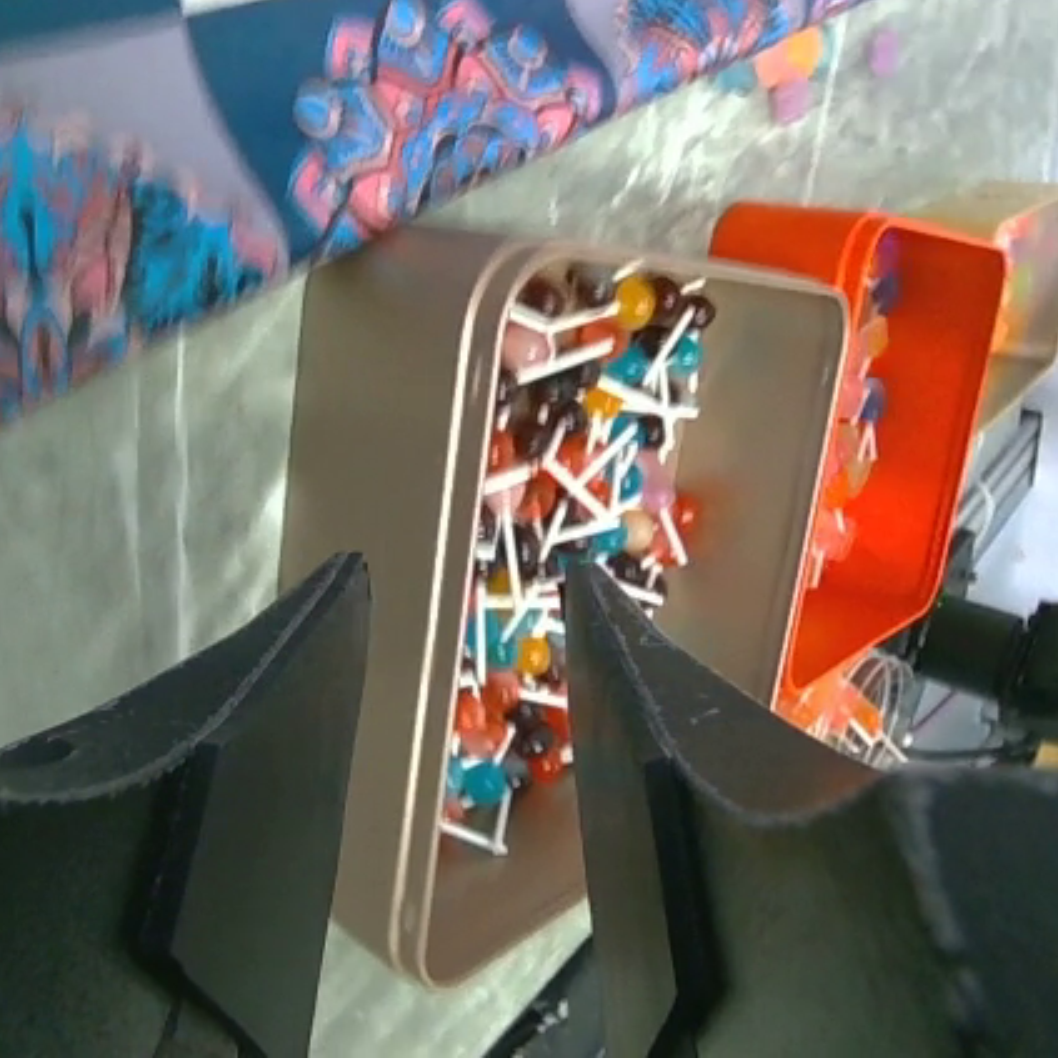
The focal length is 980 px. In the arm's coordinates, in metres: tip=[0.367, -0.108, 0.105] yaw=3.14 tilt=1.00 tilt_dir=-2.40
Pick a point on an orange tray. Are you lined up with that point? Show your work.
Orange tray: at (871, 594)
Going straight down, the gripper lands at: (148, 465)
Error right in the picture ≈ 0.375 m
Error up in the picture ≈ -0.142 m
Picture right, in the arm's axes = (cos(yaw), sin(yaw)) = (cos(3.14), sin(3.14)) = (-1.000, 0.002)
Picture up, in the arm's axes = (-sin(yaw), cos(yaw)) = (-0.002, -1.000)
Move = error right × picture right + error up × picture up = 0.375 × (-1.000, 0.002) + (-0.142) × (-0.002, -1.000) = (-0.375, 0.143) m
New position = tip + move = (0.367, -0.108) + (-0.375, 0.143) = (-0.008, 0.035) m
Length of the move = √((-0.375)² + 0.143²) = 0.401 m
Lined up (within 0.02 m)? 0.401 ≥ 0.02, so no
